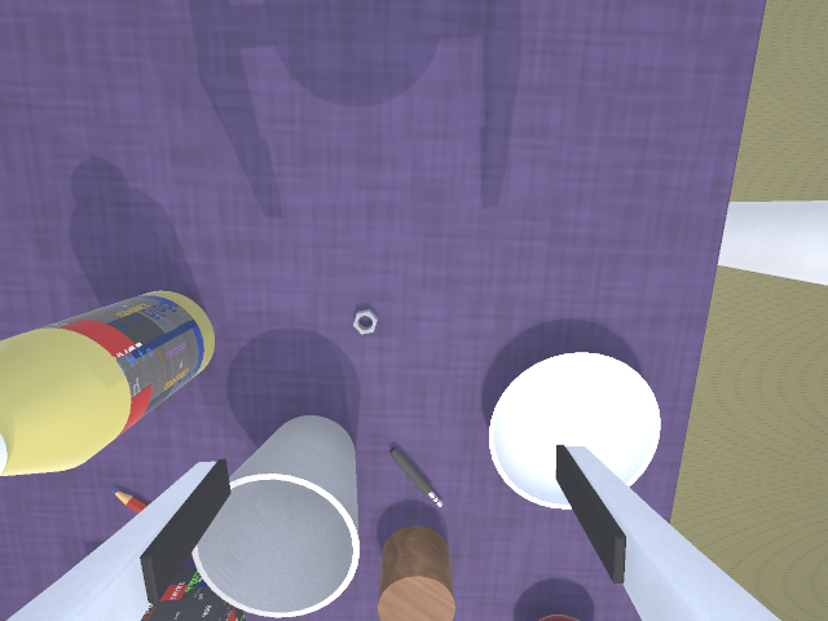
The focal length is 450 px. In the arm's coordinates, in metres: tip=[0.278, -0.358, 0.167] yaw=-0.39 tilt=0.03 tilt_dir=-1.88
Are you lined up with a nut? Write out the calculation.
Nut: pixel (361, 327)
Going straight down, the gripper lands at: (401, 342)
Gap right in the image ≈ -0.023 m
Gap up in the image ≈ 0.012 m
Image right, in the arm's axes = (cos(yaw), sin(yaw)) = (cos(-0.39), sin(-0.39)) = (0.925, -0.380)
Image up, in the arm's axes = (-sin(yaw), cos(yaw)) = (0.380, 0.925)
Move = gap right × image right + gap up × image up = -0.023 × (0.925, -0.380) + 0.012 × (0.380, 0.925) = (-0.017, 0.020) m
New position = tip + move = (0.278, -0.358) + (-0.017, 0.020) = (0.261, -0.338) m
Distance to move = √((-0.017)² + 0.020²) = 0.026 m
Lined up (within 0.02 m)? 0.026 ≥ 0.02, so no
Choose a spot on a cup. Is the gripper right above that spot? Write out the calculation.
Cup: pixel (286, 523)
Going straight down, the gripper lands at: (401, 342)
Gap right in the image ≈ -0.074 m
Gap up in the image ≈ -0.099 m
Image right, in the arm's axes = (cos(yaw), sin(yaw)) = (cos(-0.39), sin(-0.39)) = (0.925, -0.380)
Image up, in the arm's axes = (-sin(yaw), cos(yaw)) = (0.380, 0.925)
Move = gap right × image right + gap up × image up = -0.074 × (0.925, -0.380) + (-0.099) × (0.380, 0.925) = (-0.106, -0.063) m
New position = tip + move = (0.278, -0.358) + (-0.106, -0.063) = (0.172, -0.421) m
Distance to move = √((-0.106)² + (-0.063)²) = 0.123 m
Lined up (within 0.02 m)? 0.123 ≥ 0.02, so no
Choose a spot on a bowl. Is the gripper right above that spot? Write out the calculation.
Bowl: pixel (572, 417)
Going straight down, the gripper lands at: (401, 342)
Gap right in the image ≈ 0.106 m
Gap up in the image ≈ -0.054 m
Image right, in the arm's axes = (cos(yaw), sin(yaw)) = (cos(-0.39), sin(-0.39)) = (0.925, -0.380)
Image up, in the arm's axes = (-sin(yaw), cos(yaw)) = (0.380, 0.925)
Move = gap right × image right + gap up × image up = 0.106 × (0.925, -0.380) + (-0.054) × (0.380, 0.925) = (0.078, -0.090) m
New position = tip + move = (0.278, -0.358) + (0.078, -0.090) = (0.356, -0.448) m
Distance to move = √(0.078² + (-0.090)²) = 0.119 m
Lined up (within 0.02 m)? 0.119 ≥ 0.02, so no
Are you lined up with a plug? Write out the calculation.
Plug: pixel (414, 475)
Going straight down, the gripper lands at: (401, 342)
Gap right in the image ≈ 0.004 m
Gap up in the image ≈ -0.088 m
Image right, in the arm's axes = (cos(yaw), sin(yaw)) = (cos(-0.39), sin(-0.39)) = (0.925, -0.380)
Image up, in the arm's axes = (-sin(yaw), cos(yaw)) = (0.380, 0.925)
Move = gap right × image right + gap up × image up = 0.004 × (0.925, -0.380) + (-0.088) × (0.380, 0.925) = (-0.030, -0.083) m
New position = tip + move = (0.278, -0.358) + (-0.030, -0.083) = (0.248, -0.441) m
Distance to move = √((-0.030)² + (-0.083)²) = 0.088 m
Lined up (within 0.02 m)? 0.088 ≥ 0.02, so no
